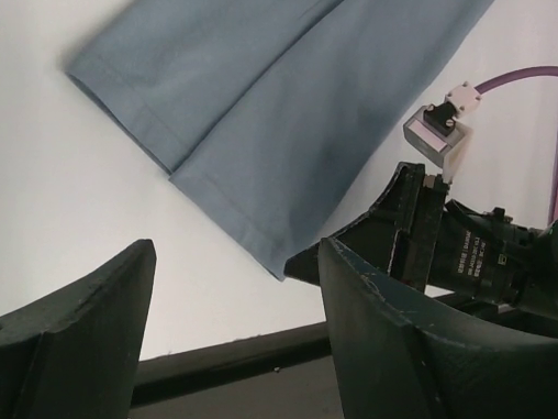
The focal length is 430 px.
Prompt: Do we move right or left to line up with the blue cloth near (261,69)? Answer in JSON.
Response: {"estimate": "right"}

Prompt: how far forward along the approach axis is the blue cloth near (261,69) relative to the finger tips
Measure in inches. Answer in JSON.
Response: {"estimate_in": 8.5}

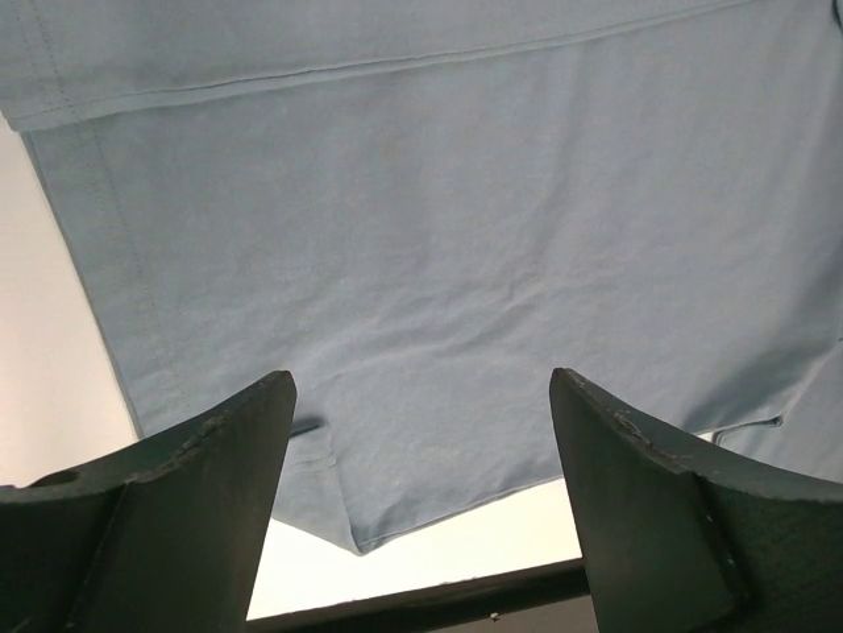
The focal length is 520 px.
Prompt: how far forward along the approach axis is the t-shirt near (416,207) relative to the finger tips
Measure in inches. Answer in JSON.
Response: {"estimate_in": 4.8}

